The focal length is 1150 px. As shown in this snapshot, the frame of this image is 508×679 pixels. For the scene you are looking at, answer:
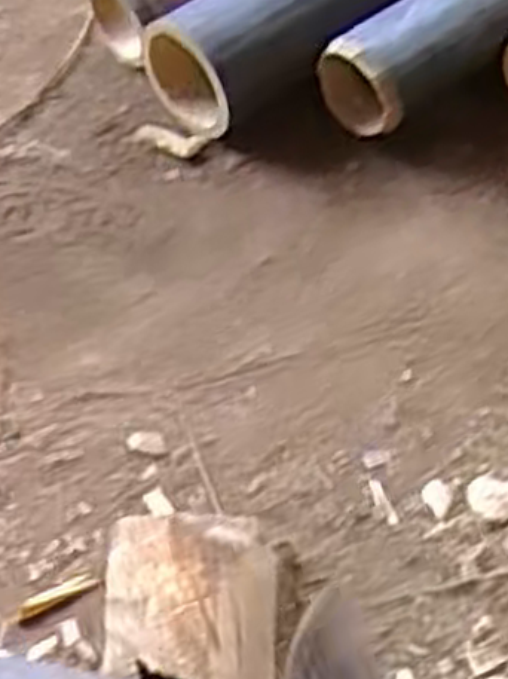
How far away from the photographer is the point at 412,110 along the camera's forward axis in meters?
0.686

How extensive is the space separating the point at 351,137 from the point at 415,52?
62 millimetres

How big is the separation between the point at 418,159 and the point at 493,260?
0.083 meters

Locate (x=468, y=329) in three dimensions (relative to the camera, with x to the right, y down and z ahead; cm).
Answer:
(11.5, -0.5, 60.9)

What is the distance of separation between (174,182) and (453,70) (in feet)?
0.614

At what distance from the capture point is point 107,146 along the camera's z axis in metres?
0.669

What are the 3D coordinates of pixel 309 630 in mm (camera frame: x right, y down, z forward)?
(19, 95, 388)

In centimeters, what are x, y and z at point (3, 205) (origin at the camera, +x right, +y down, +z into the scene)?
(-13.6, -7.4, 64.6)

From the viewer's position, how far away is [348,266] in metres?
0.629

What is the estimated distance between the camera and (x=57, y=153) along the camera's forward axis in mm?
665

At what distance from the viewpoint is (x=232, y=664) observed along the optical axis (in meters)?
0.484

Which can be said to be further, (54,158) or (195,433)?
(54,158)

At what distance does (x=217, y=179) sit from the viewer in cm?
65.8

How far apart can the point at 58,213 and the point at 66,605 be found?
0.219 m

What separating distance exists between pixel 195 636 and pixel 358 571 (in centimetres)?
9.5

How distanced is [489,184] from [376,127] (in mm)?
76

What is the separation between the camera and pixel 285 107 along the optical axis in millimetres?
663

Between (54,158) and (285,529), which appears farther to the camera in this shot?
(54,158)

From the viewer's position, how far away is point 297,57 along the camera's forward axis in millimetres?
657

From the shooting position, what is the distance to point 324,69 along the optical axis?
0.650 m
